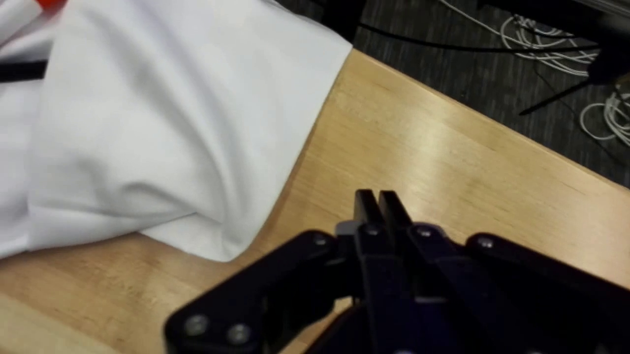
table pixel:
(433,162)
less depth (the spot at pixel (226,37) vs the spot at pixel (37,224)):
the spot at pixel (37,224)
creased white cloth pixel:
(173,123)
